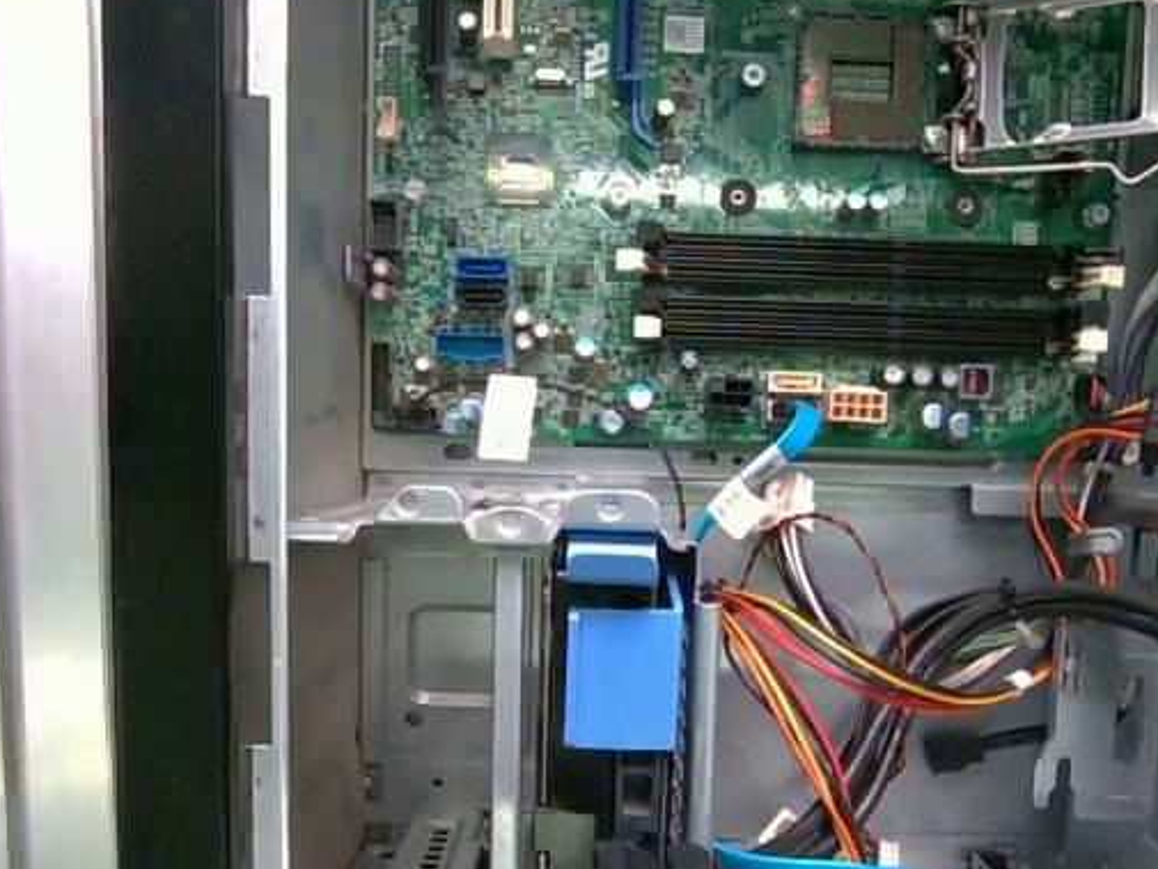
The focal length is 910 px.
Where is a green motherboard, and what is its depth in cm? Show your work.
Position in the image: (663, 200)
Opposite edges: (372, 213), (1110, 213)
Span in the image = 1110 − 372 = 738 px
True span ≈ 24.0 cm
Depth = focal length × true span ÷ span in the image = 910 × 24.0 ÷ 738 = 29.6 cm
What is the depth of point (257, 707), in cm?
15.6
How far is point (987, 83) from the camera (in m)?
0.285
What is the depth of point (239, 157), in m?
0.146
